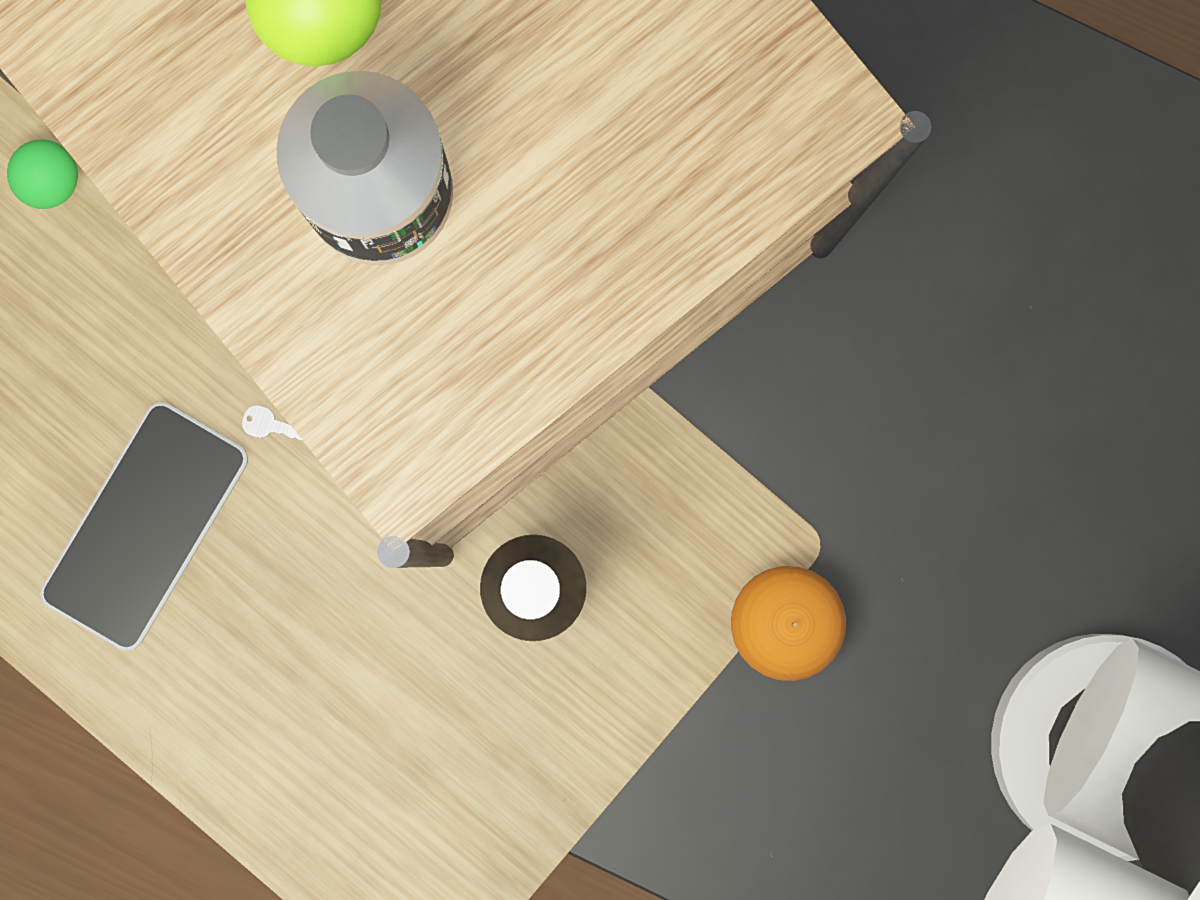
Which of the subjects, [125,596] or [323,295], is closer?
[323,295]

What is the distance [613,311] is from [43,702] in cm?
123.0

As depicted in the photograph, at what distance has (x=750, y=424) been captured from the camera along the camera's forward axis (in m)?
1.412

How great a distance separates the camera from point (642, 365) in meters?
1.212

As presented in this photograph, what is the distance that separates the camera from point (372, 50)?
1.026 metres

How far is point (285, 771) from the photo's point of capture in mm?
1395

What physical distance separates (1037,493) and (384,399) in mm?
544

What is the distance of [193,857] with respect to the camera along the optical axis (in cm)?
208.8

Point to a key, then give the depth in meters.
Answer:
[265,423], 1.403 meters

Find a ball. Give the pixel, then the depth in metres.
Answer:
(42, 174), 1.369 metres

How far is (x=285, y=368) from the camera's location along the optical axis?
1018mm

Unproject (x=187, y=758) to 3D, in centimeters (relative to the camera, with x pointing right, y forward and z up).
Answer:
(-25.5, 139.4, -19.1)

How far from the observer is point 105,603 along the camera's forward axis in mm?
1390

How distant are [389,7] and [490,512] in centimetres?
44.3

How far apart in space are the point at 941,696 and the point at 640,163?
0.513 metres

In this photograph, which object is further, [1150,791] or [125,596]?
[125,596]

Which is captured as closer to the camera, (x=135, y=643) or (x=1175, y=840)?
(x=1175, y=840)

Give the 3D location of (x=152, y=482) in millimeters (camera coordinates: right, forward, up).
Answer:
(-277, 1395, -20)

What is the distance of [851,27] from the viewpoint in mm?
1425
